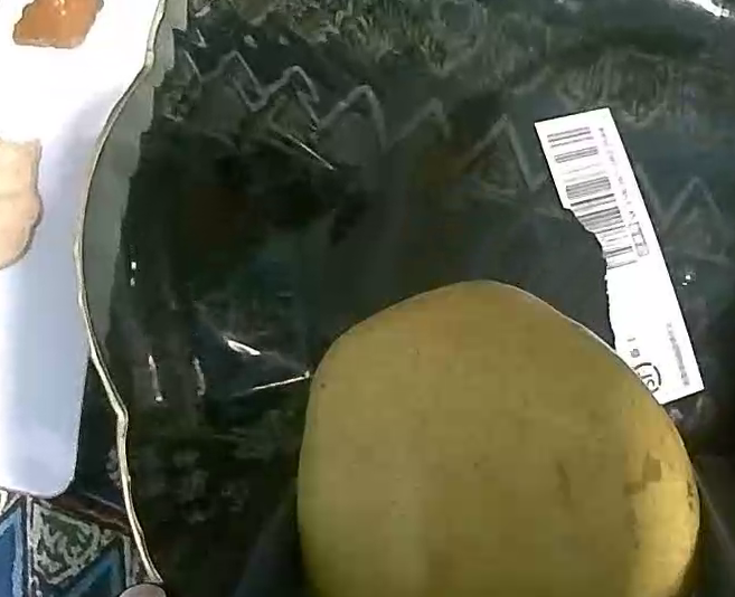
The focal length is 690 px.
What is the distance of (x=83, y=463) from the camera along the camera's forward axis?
141 millimetres

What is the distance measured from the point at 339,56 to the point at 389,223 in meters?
0.046

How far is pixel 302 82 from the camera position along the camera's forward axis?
0.540ft

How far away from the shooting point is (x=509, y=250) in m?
0.156

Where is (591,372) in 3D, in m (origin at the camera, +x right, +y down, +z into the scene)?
(0.031, 0.011, 0.093)

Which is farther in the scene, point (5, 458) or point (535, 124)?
point (535, 124)

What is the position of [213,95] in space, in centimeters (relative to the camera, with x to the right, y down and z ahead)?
(-3.9, -4.9, 16.0)

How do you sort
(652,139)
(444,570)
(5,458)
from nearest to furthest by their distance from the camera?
(444,570) → (5,458) → (652,139)

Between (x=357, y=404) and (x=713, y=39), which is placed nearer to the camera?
(x=357, y=404)

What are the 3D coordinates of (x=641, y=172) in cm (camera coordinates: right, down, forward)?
(6.8, -3.2, 16.0)

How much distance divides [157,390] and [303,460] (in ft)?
0.195

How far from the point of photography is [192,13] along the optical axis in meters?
0.161

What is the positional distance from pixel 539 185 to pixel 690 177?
0.041m

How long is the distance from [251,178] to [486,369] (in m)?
0.089

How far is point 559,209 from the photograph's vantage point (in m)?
0.158

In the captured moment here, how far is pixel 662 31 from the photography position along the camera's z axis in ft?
0.541

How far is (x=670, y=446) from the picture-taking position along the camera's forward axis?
0.295ft

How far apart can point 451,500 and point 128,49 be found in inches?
5.38

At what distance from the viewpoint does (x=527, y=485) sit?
0.082 metres

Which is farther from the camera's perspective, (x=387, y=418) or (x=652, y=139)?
(x=652, y=139)

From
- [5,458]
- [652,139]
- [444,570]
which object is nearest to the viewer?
[444,570]

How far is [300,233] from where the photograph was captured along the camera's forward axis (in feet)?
0.516
